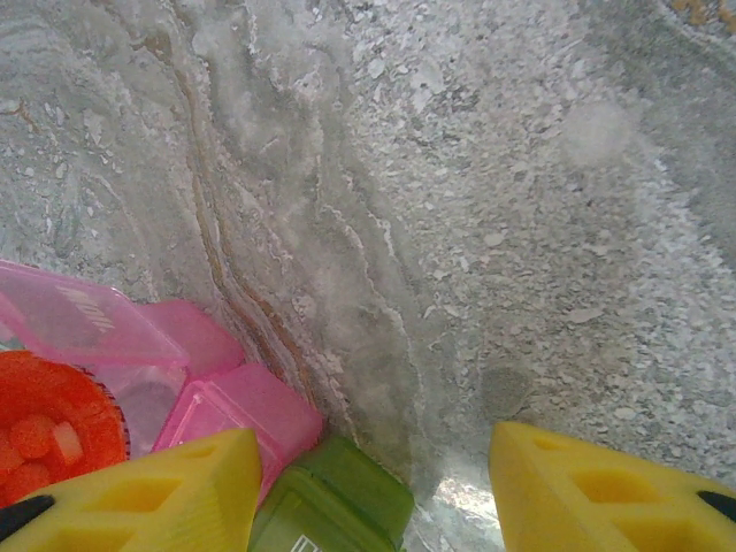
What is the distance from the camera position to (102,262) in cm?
14.0

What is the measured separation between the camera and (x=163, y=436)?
10.1 centimetres

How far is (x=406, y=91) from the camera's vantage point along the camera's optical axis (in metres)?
0.097

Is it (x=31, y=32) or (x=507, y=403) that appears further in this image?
(x=31, y=32)

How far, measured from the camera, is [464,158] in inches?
3.70

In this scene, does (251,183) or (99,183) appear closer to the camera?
(251,183)

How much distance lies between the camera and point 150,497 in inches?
2.84

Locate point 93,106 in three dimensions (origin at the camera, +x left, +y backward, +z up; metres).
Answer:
(0.084, -0.135, 0.052)

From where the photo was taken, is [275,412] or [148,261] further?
[148,261]

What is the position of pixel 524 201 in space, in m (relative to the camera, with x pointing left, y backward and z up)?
(-0.031, -0.090, 0.015)

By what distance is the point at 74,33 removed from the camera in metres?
0.135

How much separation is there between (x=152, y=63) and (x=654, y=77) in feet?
0.402

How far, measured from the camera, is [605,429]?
0.290 ft

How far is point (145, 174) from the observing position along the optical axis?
5.09 inches

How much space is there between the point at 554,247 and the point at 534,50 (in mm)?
39

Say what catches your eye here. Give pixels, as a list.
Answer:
- pink lid [75,322]

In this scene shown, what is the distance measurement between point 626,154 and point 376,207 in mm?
51

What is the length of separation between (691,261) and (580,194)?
0.89 inches
